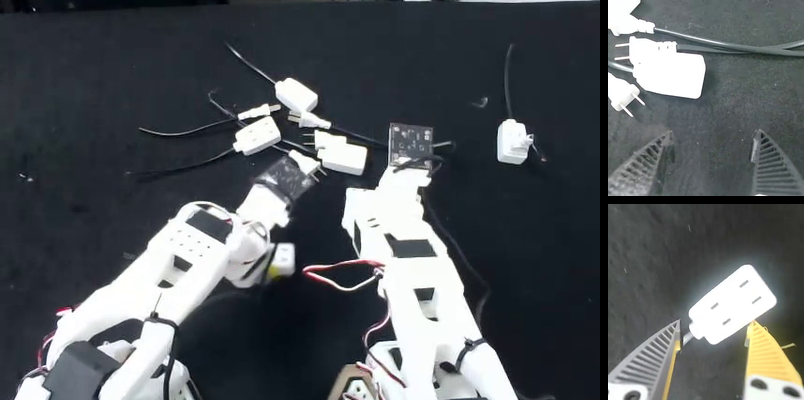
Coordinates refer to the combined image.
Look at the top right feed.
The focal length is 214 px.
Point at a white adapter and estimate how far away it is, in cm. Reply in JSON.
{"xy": [669, 73], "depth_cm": 16.4}
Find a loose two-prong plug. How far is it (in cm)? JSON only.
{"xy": [617, 92], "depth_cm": 17.3}
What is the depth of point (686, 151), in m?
0.164
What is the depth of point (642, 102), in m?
0.171
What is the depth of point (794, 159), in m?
0.153
